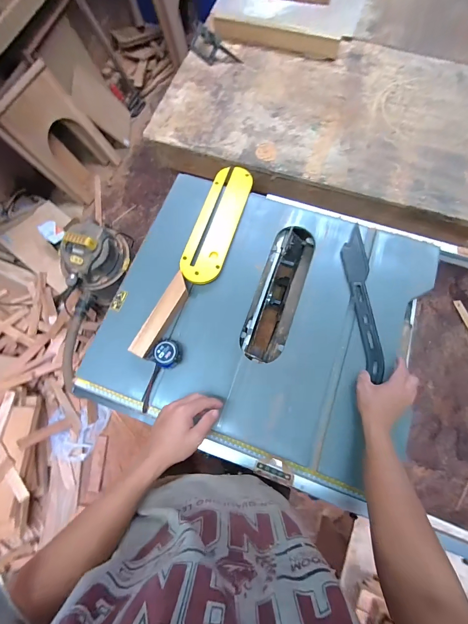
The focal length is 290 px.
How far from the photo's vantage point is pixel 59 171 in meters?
1.795

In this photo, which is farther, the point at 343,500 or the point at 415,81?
the point at 415,81

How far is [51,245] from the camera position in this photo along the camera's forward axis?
1649mm

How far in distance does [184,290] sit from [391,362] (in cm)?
45.9

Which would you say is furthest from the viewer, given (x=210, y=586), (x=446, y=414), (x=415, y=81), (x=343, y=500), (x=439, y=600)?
(x=446, y=414)

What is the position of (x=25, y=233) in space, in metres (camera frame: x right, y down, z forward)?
(-1.191, -0.450, 1.678)

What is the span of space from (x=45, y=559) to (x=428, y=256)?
0.876 meters

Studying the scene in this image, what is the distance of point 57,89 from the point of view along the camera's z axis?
1.707 m

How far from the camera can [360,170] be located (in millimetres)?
817

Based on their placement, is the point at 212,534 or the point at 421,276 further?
the point at 421,276

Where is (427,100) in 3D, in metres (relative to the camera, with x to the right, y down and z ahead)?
(0.591, -0.648, 0.899)

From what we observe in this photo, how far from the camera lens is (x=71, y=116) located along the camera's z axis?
5.892ft

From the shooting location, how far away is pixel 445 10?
107.1 cm

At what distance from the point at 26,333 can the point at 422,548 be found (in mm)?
1825

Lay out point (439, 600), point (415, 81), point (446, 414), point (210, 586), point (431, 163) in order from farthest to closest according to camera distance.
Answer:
point (446, 414)
point (415, 81)
point (431, 163)
point (439, 600)
point (210, 586)

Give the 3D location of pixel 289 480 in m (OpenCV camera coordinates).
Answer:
(0.108, 0.328, 0.570)

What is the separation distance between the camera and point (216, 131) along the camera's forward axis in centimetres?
87.7

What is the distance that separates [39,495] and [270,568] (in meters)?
1.549

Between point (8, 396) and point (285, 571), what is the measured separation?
4.873 ft

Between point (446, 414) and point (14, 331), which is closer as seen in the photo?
point (446, 414)

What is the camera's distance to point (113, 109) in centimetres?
205.6

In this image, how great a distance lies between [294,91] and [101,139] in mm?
1566

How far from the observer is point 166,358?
591mm
